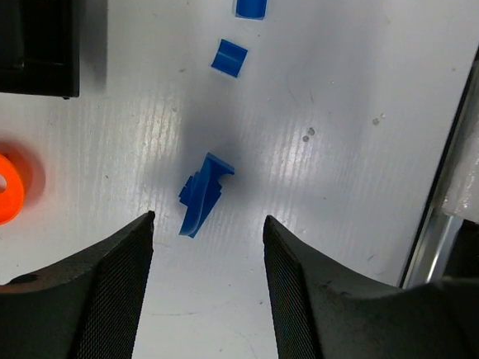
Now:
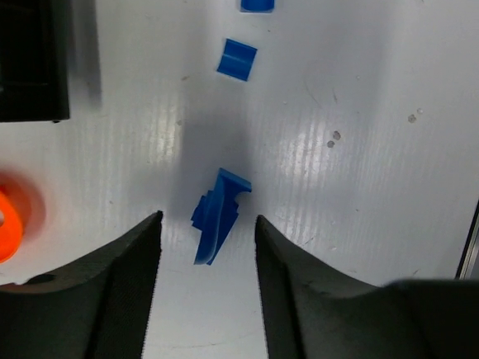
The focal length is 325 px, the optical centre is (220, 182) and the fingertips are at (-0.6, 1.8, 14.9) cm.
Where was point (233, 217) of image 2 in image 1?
[216, 196]
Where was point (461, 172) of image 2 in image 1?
[415, 172]
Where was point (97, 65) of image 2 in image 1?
[105, 52]
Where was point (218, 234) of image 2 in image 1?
[202, 210]
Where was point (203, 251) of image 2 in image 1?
[187, 224]
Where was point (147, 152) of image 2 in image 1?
[143, 134]
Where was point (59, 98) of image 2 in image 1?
[72, 78]
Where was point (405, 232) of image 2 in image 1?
[365, 220]
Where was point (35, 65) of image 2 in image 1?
[54, 47]
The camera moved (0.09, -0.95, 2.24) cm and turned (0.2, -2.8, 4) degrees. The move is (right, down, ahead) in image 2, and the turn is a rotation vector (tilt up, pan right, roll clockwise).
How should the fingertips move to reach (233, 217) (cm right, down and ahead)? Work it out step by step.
Match in image 1: (216, 196)
Lens distortion: small
Corrected for the turn = (216, 196) rotated by (-0.2, 2.8, -4) degrees = (233, 197)
Parallax in y = 197 - 217 = -20 px
Pixels from centre = 197 - 182 = 15 px
Depth = (focal length * move down - pixels from centre * move ahead) / parallax = (325 * (-0.95) - 15 * 2.24) / (-20) = (-308.75 - 33.6) / (-20) = -342.35 / (-20) = 17.1 cm
Right of the camera = (x - centre x) * depth / focal length = (233 - 220) * 17.1 / 325 = 0.7 cm
Down from the camera = (y - centre y) * depth / focal length = (217 - 182) * 17.1 / 325 = 1.8 cm
From the fingertips = (right, down, depth) - fingertips = (0.7, 1.8, 17.1) - (-0.6, 1.8, 14.9) = (1.3, 0.0, 2.2) cm
Would closing now pinch that exact spot? maybe
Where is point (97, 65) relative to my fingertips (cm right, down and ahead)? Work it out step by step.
Match in image 1: (105, 52)
Lens distortion: small
Corrected for the turn = (105, 52) rotated by (-0.2, 2.8, -4) degrees = (114, 63)
Parallax in x = 114 - 97 = 17 px
Pixels from centre = 114 - 220 = -106 px
Depth = (focal length * move right - pixels from centre * move ahead) / parallax = (325 * 0.09 - (-106) * 2.24) / 17 = (29.25 - (-237.44)) / 17 = 266.69 / 17 = 15.7 cm
Right of the camera = (x - centre x) * depth / focal length = (97 - 220) * 15.7 / 325 = -5.9 cm
Down from the camera = (y - centre y) * depth / focal length = (65 - 182) * 15.7 / 325 = -5.7 cm
From the fingertips = (right, down, depth) - fingertips = (-5.9, -5.7, 15.7) - (-0.6, 1.8, 14.9) = (-5.3, -7.5, 0.8) cm
Would closing now pinch that exact spot? no
